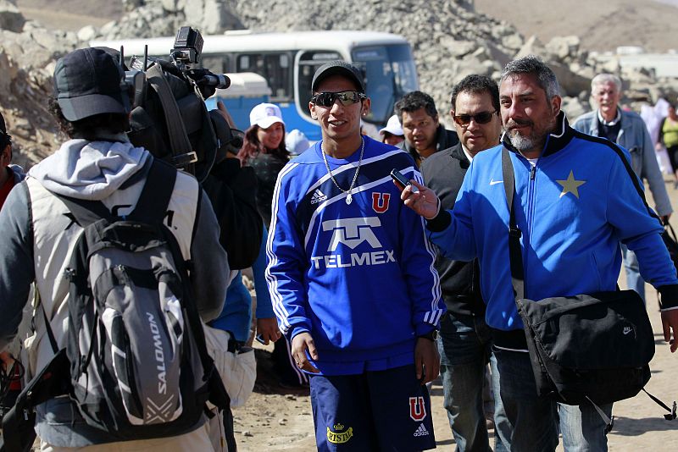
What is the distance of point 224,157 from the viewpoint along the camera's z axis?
429 centimetres

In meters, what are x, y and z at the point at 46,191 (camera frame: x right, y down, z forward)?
(-0.88, -0.10, 3.04)

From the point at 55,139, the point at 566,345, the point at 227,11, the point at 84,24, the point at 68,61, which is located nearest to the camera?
the point at 68,61

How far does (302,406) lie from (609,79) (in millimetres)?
3926

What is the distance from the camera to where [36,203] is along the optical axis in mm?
3031

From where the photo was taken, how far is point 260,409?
292 inches

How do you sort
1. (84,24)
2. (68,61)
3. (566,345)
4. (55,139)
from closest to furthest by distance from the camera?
(68,61) → (566,345) → (55,139) → (84,24)

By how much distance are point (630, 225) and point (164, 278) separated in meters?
2.05

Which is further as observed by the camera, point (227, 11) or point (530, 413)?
point (227, 11)

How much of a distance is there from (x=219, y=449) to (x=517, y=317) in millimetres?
1339

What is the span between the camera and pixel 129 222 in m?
2.99

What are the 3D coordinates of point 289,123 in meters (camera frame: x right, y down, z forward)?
(-1.17, -2.43, 23.86)

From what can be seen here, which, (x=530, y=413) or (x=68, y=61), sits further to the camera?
(x=530, y=413)

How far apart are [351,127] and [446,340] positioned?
1.56 metres

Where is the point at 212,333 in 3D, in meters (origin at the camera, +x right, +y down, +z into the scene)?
(-0.43, 0.36, 3.39)

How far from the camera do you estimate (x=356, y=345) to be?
13.1 ft

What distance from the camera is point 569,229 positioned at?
161 inches

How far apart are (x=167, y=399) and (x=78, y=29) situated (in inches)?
2834

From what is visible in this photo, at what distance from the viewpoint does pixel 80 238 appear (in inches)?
118

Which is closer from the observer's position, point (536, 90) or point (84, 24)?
point (536, 90)

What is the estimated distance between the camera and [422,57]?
37.8 m

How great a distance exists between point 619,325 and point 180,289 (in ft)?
6.20

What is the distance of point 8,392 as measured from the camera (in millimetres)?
4094
